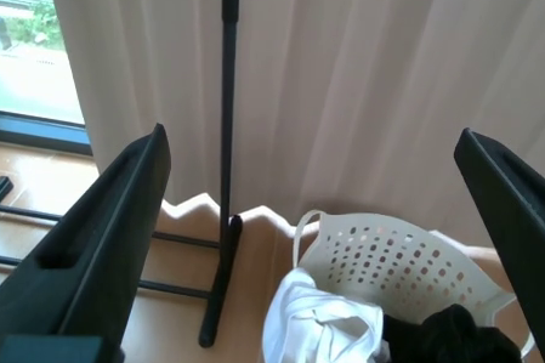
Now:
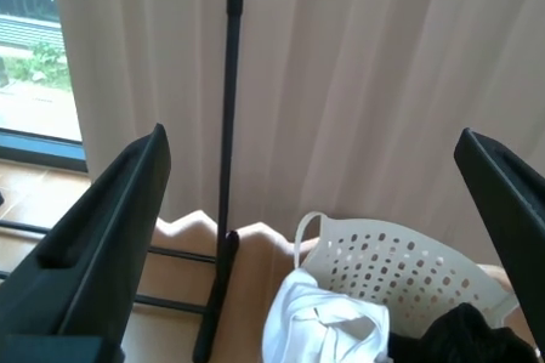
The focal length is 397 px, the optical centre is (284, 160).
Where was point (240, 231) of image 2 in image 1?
[244, 215]
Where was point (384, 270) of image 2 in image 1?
[382, 259]
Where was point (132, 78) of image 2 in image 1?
[132, 70]
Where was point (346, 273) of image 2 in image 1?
[345, 262]
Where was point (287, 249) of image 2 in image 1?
[289, 232]
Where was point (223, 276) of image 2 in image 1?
[227, 261]
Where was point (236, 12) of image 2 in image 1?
[231, 19]
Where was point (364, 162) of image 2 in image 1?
[365, 153]
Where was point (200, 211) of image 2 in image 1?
[205, 194]
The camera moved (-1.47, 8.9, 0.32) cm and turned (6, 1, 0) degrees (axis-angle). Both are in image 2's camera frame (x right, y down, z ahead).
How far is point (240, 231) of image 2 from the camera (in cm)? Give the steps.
Same point in image 1: (244, 215)
Lens distortion: small
With the camera's turn undone = (244, 215) rotated by (-6, -1, 0) degrees = (236, 258)
Shift in y = 258 - 231 = 27 px
Pixels from centre = 258 - 160 = 98 px
Depth = (focal length * move down - pixels from centre * move ahead) / shift = (397 * 8.9 - 98 * 0.32) / 27 = (3533.3 - 31.36) / 27 = 3501.94 / 27 = 129.7 cm
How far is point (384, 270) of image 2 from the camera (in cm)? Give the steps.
Same point in image 1: (382, 259)
Lens distortion: small
With the camera's turn undone = (382, 259) rotated by (-6, -1, 0) degrees = (378, 304)
Shift in y = 304 - 270 = 34 px
Pixels from centre = 304 - 160 = 144 px
Depth = (focal length * move down - pixels from centre * move ahead) / shift = (397 * 8.9 - 144 * 0.32) / 34 = (3533.3 - 46.08) / 34 = 3487.22 / 34 = 102.6 cm
